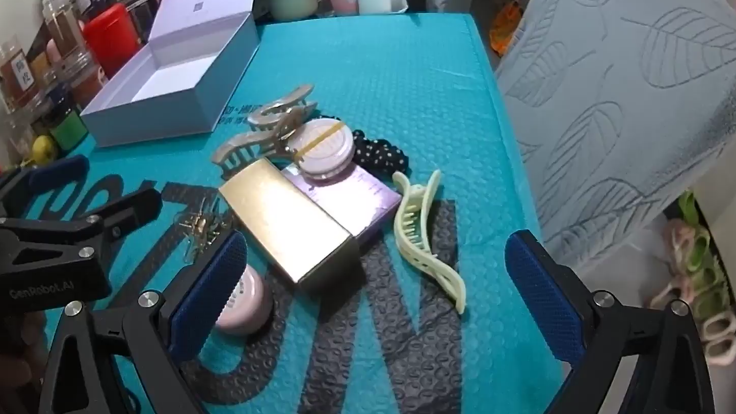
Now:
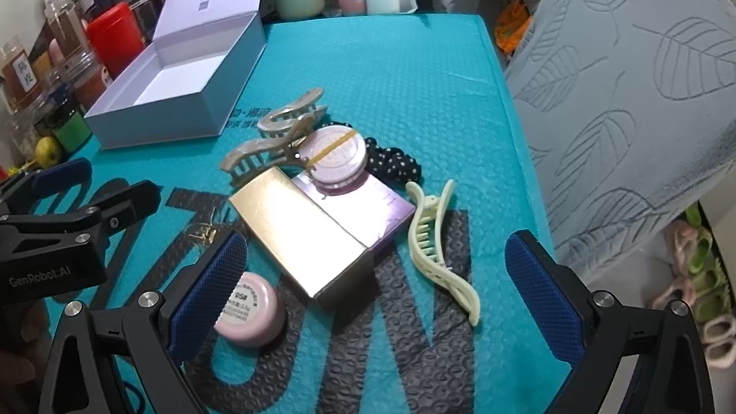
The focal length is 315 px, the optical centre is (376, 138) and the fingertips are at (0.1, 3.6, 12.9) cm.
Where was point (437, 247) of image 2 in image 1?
[423, 235]
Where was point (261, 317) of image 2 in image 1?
[248, 305]
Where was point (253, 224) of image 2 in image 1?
[241, 214]
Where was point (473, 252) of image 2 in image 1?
[460, 241]
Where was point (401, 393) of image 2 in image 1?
[387, 382]
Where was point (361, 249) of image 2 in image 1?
[347, 237]
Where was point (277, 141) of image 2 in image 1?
[266, 134]
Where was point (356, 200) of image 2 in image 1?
[343, 190]
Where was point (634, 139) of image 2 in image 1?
[623, 129]
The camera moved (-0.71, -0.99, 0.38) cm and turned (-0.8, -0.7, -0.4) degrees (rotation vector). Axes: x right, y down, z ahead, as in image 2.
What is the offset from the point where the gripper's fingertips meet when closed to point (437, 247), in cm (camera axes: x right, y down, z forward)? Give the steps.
Same point in image 1: (423, 235)
Lens distortion: too large to triangulate
Depth by eye ≈ 18.4 cm
Right of the camera ≈ 3.8 cm
Down from the camera ≈ 6.8 cm
From the fingertips = (right, down, depth) − fingertips = (3.8, 6.8, 18.4) − (0.1, 3.6, 12.9) = (3.7, 3.2, 5.5) cm
If I closed now, would that point be between the fingertips? no
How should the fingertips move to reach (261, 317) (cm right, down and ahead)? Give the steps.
Same point in image 1: (248, 305)
Lens distortion: too large to triangulate
Depth by eye ≈ 15.3 cm
Right of the camera ≈ -6.7 cm
Down from the camera ≈ 10.5 cm
From the fingertips = (right, down, depth) − fingertips = (-6.7, 10.5, 15.3) − (0.1, 3.6, 12.9) = (-6.8, 6.9, 2.4) cm
If I closed now, would that point be between the fingertips? no
